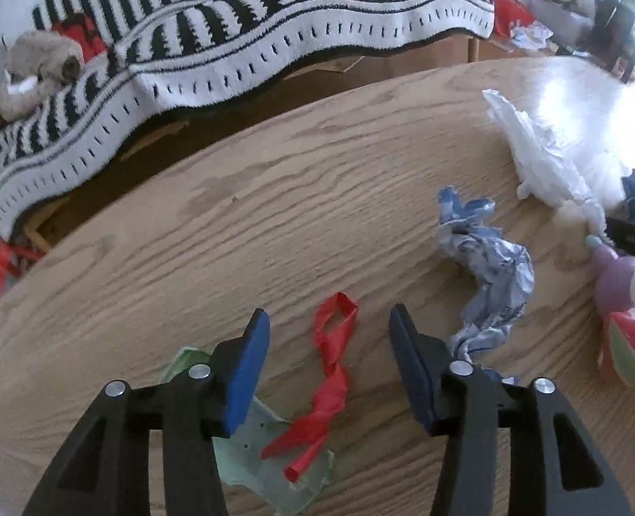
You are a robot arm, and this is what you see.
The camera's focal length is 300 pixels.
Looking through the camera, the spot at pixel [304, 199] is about one hundred seventy-six millimetres away.
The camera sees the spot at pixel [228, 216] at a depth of one hundred seventy-nine millimetres.
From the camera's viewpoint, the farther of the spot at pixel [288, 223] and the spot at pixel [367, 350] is the spot at pixel [288, 223].
